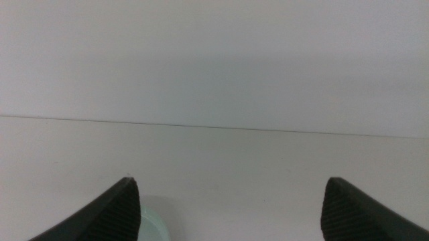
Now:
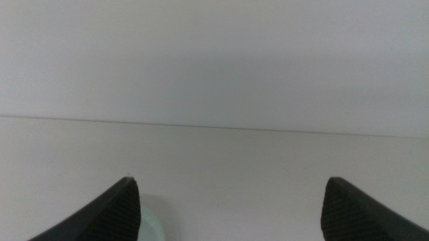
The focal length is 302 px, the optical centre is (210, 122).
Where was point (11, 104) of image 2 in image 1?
[13, 105]
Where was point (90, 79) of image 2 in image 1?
[92, 80]
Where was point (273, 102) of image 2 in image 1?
[275, 103]
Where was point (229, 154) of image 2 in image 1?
[232, 154]
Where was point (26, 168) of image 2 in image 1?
[31, 169]
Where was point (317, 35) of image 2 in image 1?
[320, 37]
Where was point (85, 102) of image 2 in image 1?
[87, 103]
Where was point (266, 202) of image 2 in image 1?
[269, 203]
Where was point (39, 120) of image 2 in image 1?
[42, 120]
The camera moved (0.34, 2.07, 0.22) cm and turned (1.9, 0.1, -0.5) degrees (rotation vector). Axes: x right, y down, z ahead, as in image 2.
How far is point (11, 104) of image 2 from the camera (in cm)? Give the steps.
Same point in image 1: (13, 105)
Lens distortion: small
With the camera's turn undone = (13, 105) rotated by (-1.9, -0.1, 0.5) degrees = (13, 113)
Disparity in y = 113 - 104 = 9 px, too small to triangulate
Depth ≈ 70.4 cm
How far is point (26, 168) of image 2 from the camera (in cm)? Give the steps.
Same point in image 1: (31, 169)
Lens distortion: small
With the camera's turn undone = (31, 169) rotated by (-1.9, -0.1, 0.5) degrees = (29, 178)
Disparity in y = 178 - 168 = 10 px
Pixels from centre = 178 - 122 = 56 px
Depth = (focal length · move down - pixels from centre · move ahead) / disparity = (302 · 2.07 - 56 · 0.22) / 10 = (625.14 - 12.32) / 10 = 612.82 / 10 = 61.3 cm
